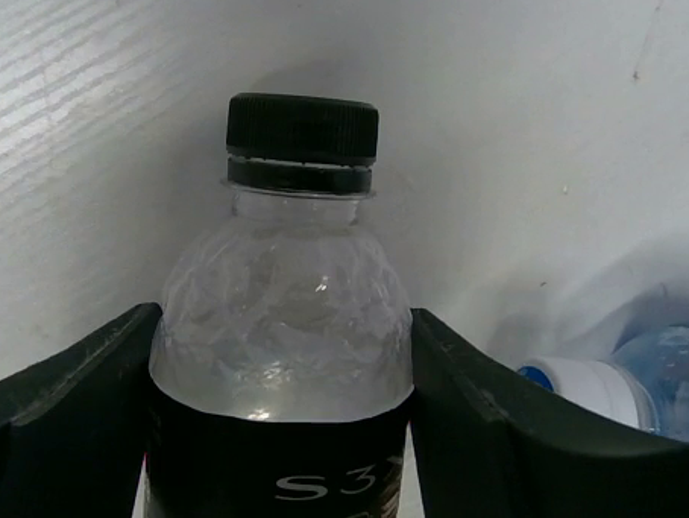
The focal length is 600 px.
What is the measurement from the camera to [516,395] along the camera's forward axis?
0.090 metres

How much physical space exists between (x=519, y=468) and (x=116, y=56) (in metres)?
0.113

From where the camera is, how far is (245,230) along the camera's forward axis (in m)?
0.116

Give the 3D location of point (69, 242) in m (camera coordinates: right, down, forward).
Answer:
(-0.066, -0.004, 0.137)

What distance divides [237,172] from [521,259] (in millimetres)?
92

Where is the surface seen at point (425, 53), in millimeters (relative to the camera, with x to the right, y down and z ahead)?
(20, -50, 144)

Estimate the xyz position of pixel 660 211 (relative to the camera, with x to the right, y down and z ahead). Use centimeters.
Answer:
(9.2, -1.4, 17.8)

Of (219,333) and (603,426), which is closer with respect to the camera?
(603,426)

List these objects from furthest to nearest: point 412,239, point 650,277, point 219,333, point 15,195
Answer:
point 650,277 → point 412,239 → point 15,195 → point 219,333

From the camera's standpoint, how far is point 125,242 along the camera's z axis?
0.460ft

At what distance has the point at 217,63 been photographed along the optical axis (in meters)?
0.132

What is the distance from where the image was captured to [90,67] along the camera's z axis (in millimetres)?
126

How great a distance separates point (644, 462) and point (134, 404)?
0.101m

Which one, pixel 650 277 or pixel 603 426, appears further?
pixel 650 277

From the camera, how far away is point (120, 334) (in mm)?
118

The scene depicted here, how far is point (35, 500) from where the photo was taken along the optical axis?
79 millimetres

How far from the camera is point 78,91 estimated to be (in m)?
0.126

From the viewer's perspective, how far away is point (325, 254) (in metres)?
0.115

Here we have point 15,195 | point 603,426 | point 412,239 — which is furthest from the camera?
point 412,239

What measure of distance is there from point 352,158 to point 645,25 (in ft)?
0.319

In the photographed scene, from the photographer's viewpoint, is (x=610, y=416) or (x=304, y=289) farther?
(x=610, y=416)

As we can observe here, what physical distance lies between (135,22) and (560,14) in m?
0.103

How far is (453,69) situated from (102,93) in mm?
84
